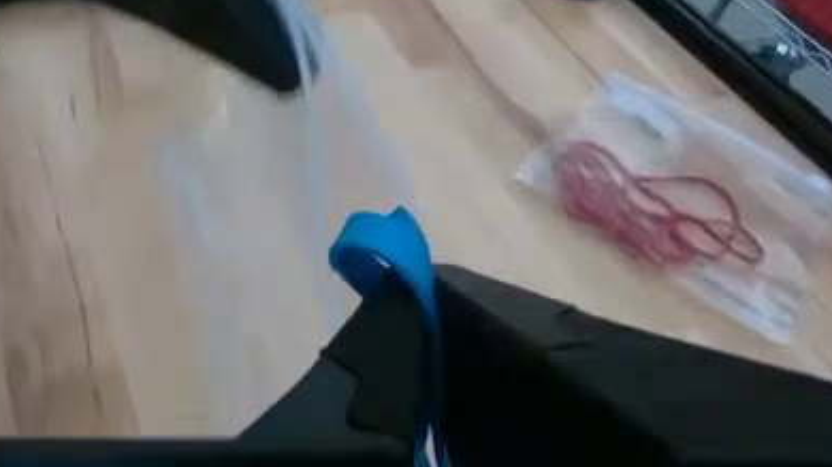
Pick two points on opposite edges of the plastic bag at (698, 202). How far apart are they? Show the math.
Real size: about 15.9 cm
Opposite edges: (564, 128), (810, 265)
Apparent size = sqrt((810 - 564)^2 + (265 - 128)^2) = 282 px
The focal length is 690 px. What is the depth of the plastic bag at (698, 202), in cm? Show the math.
Depth = focal length * real size / apparent size = 690 * 15.9 / 282 = 38.9 cm
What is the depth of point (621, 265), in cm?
37.0
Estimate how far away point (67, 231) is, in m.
0.327
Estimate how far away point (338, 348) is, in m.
0.074
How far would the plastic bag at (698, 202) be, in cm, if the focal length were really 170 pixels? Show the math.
Depth = focal length * real size / apparent size = 170 * 15.9 / 282 = 9.6 cm
